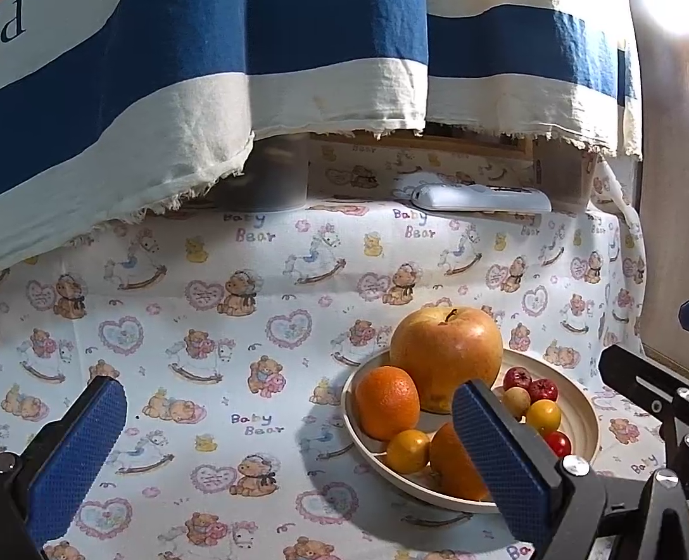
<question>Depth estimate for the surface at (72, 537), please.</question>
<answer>about 14 cm</answer>
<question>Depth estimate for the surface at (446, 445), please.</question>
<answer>about 19 cm</answer>
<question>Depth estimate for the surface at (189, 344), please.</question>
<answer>about 27 cm</answer>
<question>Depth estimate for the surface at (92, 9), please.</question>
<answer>about 14 cm</answer>
